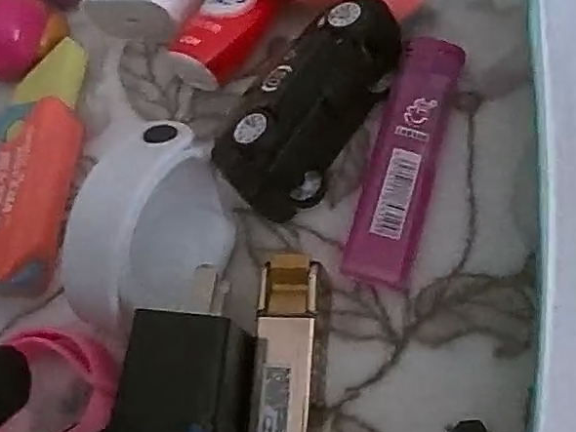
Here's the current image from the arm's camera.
If the black toy car slid into the black adapter, which way would the black adapter get knocked from the camera's view, left or right?
=> Left.
In a horizontally flipped copy of this photo, which side of the black adapter would the black toy car be on: left or right?
=> Left.
